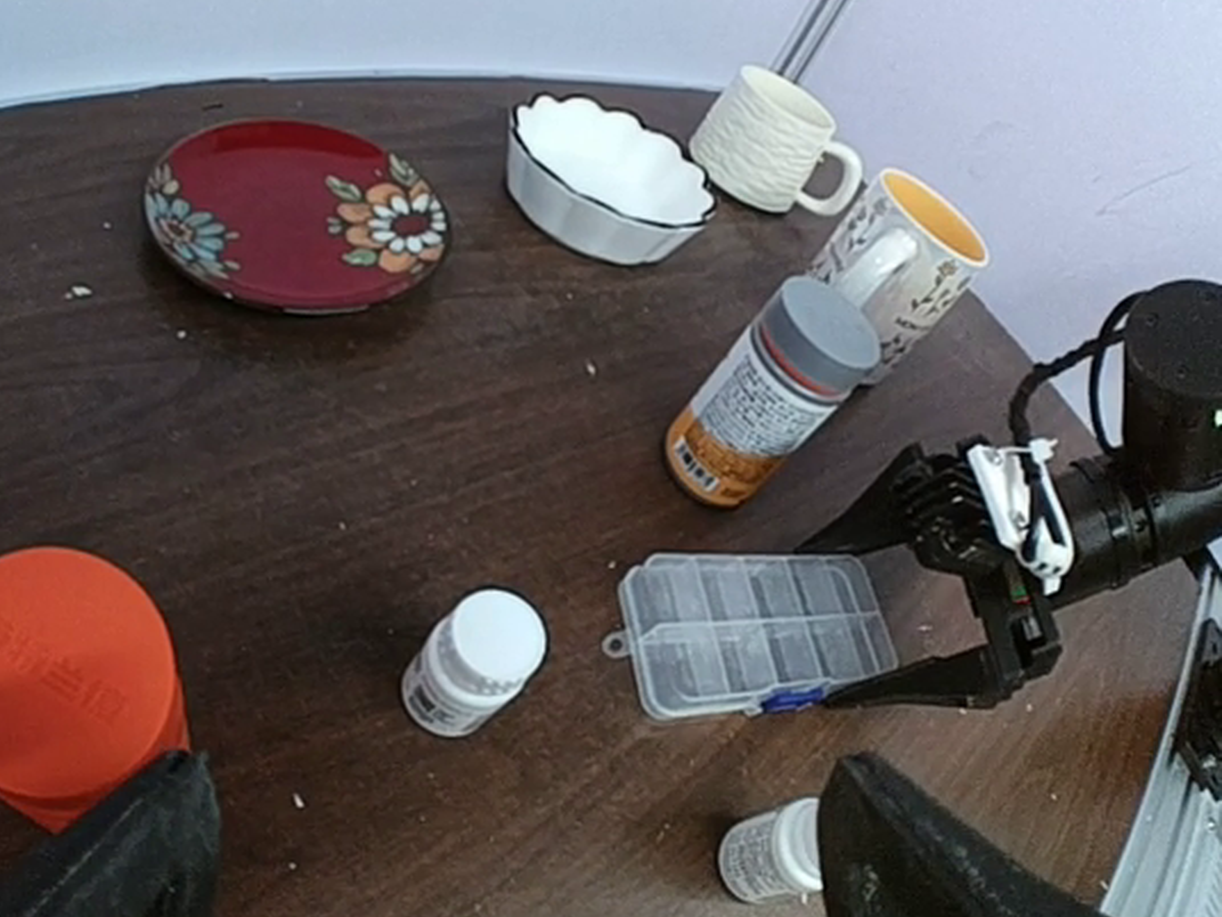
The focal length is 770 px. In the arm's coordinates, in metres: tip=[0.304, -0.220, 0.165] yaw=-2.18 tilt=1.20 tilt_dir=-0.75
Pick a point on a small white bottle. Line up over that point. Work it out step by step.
Small white bottle: at (484, 648)
Where the gripper would land: (356, 904)
Gap right in the picture ≈ 0.021 m
Gap up in the picture ≈ 0.070 m
Picture right, in the arm's axes = (cos(yaw), sin(yaw)) = (cos(-2.18), sin(-2.18)) = (-0.572, -0.820)
Picture up, in the arm's axes = (-sin(yaw), cos(yaw)) = (0.820, -0.572)
Move = gap right × picture right + gap up × picture up = 0.021 × (-0.572, -0.820) + 0.070 × (0.820, -0.572) = (0.045, -0.057) m
Goal = tip + move = (0.304, -0.220) + (0.045, -0.057) = (0.349, -0.277) m
Distance to move = √(0.045² + (-0.057)²) = 0.073 m
Lined up before moving (within 0.02 m)? 0.073 ≥ 0.02, so no
